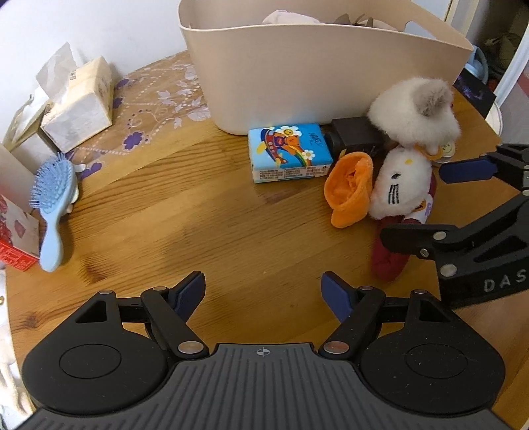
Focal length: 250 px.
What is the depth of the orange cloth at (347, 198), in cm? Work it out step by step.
Actual size ≈ 5.4 cm
Opposite edges: (347, 226), (348, 153)
Size in pixels = √((348 − 347)² + (226 − 153)²) = 73 px
Distance from the camera = focal length × actual size ÷ size in pixels = 250 × 5.4 ÷ 73 = 18.5 cm
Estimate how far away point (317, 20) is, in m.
0.173
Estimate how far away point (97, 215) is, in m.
0.203
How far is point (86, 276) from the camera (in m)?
0.178
